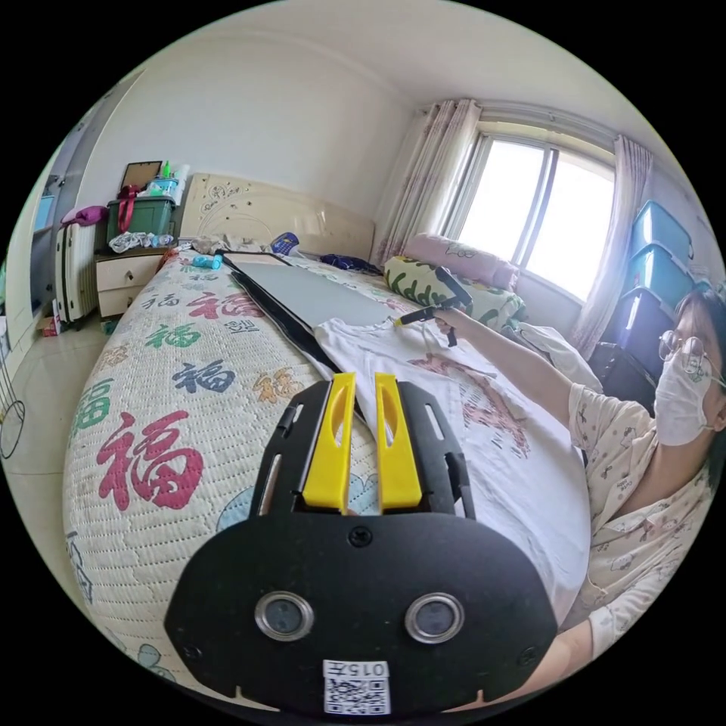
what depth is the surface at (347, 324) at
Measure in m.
1.039 m
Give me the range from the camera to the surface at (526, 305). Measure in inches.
103.7 in
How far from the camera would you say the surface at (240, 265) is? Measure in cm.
178.8 cm
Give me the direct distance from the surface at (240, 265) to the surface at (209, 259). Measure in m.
0.354 m
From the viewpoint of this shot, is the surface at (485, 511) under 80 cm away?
Yes
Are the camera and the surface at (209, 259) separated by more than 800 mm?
Yes
